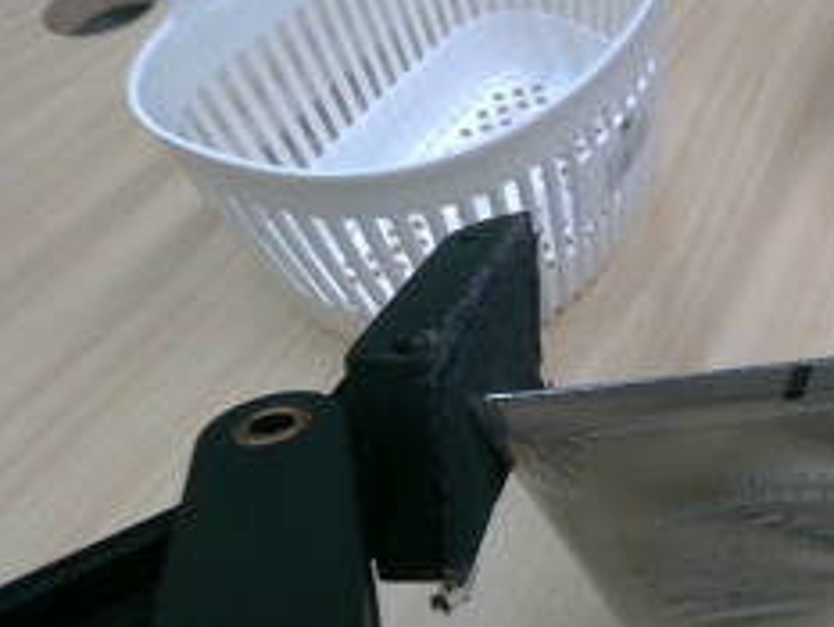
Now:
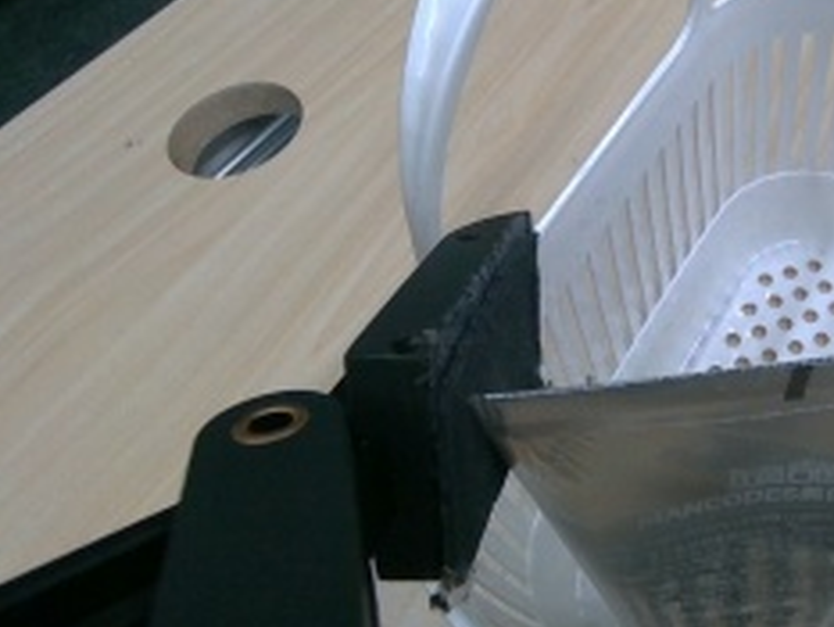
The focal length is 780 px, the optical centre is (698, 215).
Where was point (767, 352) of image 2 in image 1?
[491, 142]
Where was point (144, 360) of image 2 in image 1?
[13, 152]
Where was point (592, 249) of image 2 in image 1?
[305, 5]
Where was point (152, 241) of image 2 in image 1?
[25, 78]
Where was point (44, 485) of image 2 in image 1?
out of view
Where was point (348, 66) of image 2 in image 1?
out of view
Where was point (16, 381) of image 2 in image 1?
out of view
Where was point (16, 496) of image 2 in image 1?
out of view
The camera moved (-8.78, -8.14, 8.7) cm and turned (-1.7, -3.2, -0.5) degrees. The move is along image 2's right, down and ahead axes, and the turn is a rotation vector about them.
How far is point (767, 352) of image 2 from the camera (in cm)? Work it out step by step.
In image 1: (491, 142)
Lens distortion: small
Corrected for the turn = (491, 142) rotated by (1.7, 3.2, 0.5) degrees = (537, 118)
Disparity in y = 118 - 352 = -234 px
Pixels from centre = 118 - 215 = -97 px
Depth = (focal length * move down - pixels from centre * move ahead) / disparity = (780 * (-8.14) - (-97) * 8.7) / (-234) = (-6349.2 - (-843.9)) / (-234) = -5505.3 / (-234) = 23.5 cm
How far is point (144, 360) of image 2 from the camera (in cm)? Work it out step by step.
In image 1: (13, 152)
Lens distortion: too large to triangulate
Estimated depth ≈ 23.8 cm
